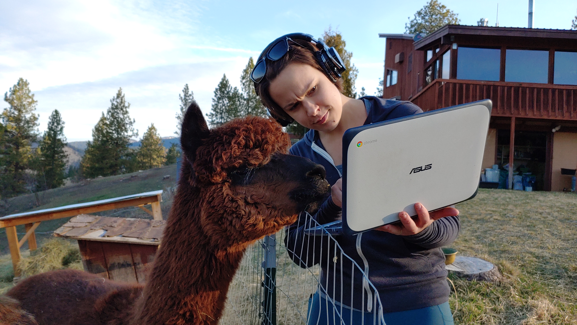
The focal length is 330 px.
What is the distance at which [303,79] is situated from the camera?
1.74 meters

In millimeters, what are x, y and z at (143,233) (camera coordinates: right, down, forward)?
(-2234, 1090, 5027)

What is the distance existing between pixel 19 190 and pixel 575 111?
50.9m

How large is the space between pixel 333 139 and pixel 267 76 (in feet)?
1.84

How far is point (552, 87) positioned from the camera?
47.2ft

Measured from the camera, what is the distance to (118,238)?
190 inches

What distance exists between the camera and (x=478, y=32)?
1448cm

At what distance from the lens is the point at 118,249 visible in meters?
4.92

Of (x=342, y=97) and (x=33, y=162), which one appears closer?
(x=342, y=97)

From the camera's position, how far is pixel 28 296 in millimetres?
2543

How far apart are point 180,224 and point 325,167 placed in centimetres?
91

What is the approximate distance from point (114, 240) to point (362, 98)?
4.33 meters

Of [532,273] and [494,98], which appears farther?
[494,98]

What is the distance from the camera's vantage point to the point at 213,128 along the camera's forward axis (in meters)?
1.91

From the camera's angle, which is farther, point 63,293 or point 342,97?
point 63,293

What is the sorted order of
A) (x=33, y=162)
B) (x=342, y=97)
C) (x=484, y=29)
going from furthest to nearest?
(x=33, y=162), (x=484, y=29), (x=342, y=97)

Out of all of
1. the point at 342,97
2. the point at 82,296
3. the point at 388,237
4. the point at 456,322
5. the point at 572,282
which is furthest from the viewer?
the point at 572,282

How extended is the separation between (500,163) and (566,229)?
10870 millimetres

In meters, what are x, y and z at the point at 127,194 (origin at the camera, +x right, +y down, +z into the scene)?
(-11.78, 2.35, 23.91)

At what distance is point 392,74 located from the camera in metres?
25.9

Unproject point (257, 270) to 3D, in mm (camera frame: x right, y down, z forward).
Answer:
(-251, 878, 2658)

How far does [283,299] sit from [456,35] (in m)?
15.0

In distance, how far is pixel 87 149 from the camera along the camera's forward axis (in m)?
47.0
